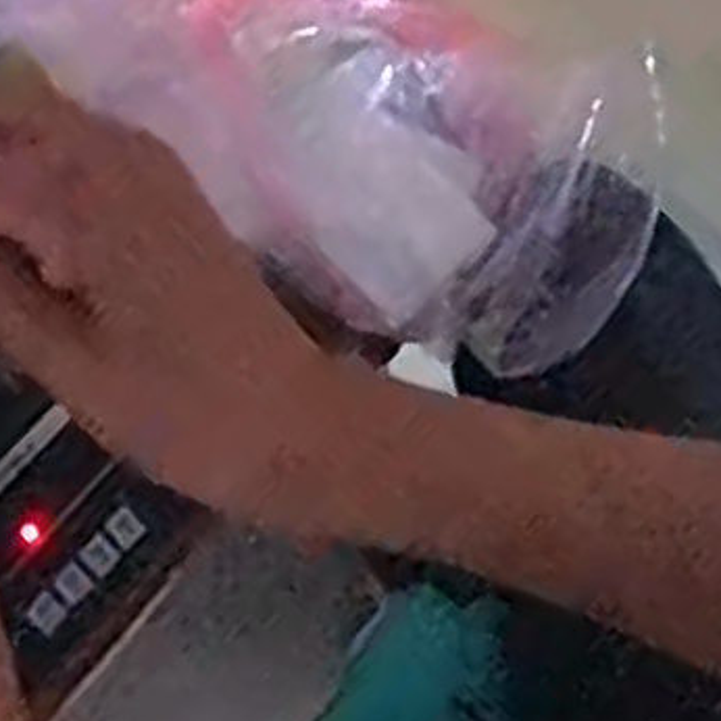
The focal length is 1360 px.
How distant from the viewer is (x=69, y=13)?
589mm

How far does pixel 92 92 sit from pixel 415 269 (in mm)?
179

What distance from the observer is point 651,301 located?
0.610m

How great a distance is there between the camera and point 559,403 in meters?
0.617

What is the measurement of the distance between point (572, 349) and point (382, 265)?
4.24 inches

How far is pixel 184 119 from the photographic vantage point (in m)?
0.607

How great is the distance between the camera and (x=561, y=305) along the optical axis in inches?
23.87

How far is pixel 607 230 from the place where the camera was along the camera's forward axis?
591mm

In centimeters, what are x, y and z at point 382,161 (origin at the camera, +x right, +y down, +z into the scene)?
(1.1, -9.8, 66.8)

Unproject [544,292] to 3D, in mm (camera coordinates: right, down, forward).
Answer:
(80, -31, 607)

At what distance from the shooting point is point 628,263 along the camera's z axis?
1.953ft

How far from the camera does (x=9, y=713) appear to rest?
1.083 feet

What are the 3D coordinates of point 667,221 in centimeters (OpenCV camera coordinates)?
(13.8, -6.3, 62.3)

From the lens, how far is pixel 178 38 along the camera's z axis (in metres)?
0.588
